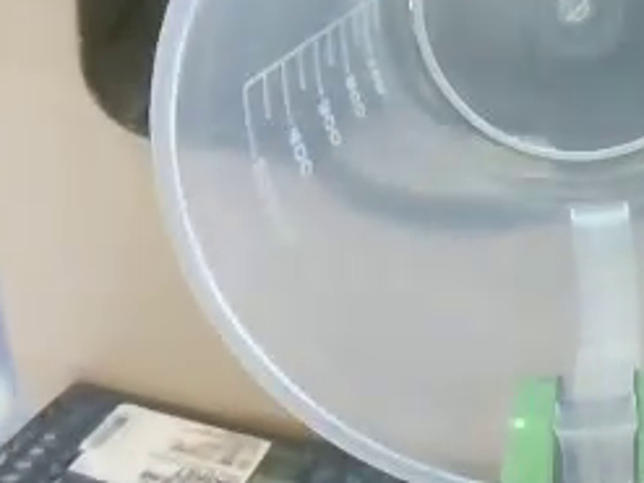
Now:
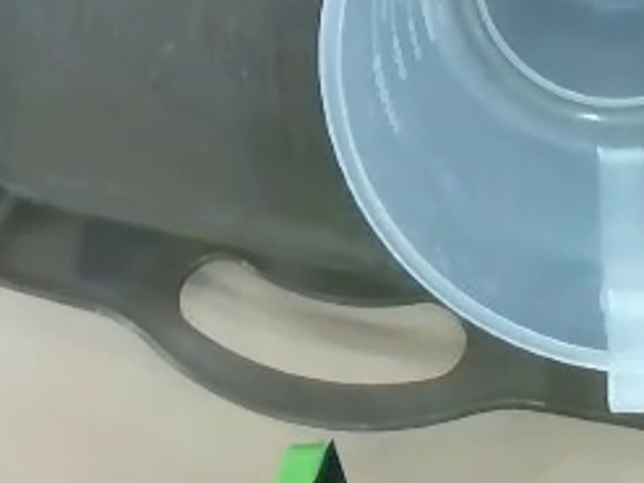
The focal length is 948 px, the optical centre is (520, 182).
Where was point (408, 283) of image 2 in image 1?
hidden
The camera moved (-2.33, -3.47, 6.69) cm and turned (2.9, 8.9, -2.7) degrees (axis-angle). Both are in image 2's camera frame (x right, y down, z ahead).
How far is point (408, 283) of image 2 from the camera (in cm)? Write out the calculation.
Match in image 1: hidden, so can't triangulate
Depth: about 27.5 cm
